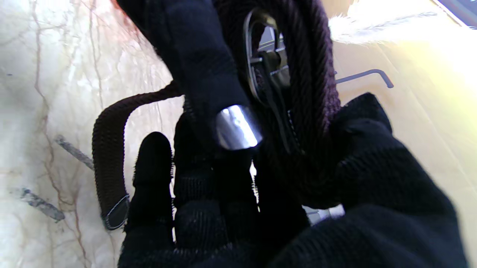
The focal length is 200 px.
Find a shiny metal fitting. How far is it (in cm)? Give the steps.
Pixel: (239, 135)
Endpoints: (232, 106), (242, 149)
Size in the image = sqrt((242 - 232)**2 + (149 - 106)**2) = 44 px
Physical size ~ 1.4 cm
Depth = focal length * physical size / size in the image = 200 * 1.4 / 44 = 6.4 cm
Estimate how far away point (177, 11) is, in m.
0.07
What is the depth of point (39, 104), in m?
0.17
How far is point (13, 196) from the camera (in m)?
0.14
